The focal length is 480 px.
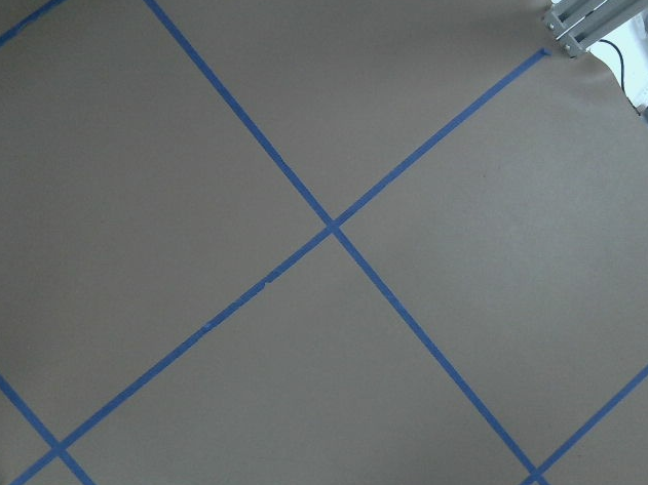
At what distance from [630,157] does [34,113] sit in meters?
0.723

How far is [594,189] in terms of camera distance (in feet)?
1.983

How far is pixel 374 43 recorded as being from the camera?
1.909 feet

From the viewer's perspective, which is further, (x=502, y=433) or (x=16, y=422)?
(x=502, y=433)

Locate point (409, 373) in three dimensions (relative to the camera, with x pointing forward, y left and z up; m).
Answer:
(0.571, -0.102, -0.157)

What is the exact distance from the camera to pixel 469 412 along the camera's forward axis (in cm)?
57.7

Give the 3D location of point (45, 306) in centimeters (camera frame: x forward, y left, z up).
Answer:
(53.0, 31.0, -7.1)

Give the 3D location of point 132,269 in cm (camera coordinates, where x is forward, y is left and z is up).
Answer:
(54.2, 21.7, -3.0)

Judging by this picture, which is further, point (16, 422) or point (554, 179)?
point (554, 179)

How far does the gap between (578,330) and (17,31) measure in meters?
0.753

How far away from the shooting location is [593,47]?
0.677m

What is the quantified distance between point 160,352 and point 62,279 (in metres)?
0.136

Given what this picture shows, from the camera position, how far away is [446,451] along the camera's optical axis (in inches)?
22.51

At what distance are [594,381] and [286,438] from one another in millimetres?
388

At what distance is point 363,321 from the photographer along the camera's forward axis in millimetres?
567

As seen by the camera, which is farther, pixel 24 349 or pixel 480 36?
pixel 480 36

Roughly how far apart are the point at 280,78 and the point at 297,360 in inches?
13.15

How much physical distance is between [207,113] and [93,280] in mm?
231

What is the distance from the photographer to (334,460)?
1.829 ft

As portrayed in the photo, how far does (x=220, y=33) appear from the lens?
1.845 ft

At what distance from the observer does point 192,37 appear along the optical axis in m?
0.559
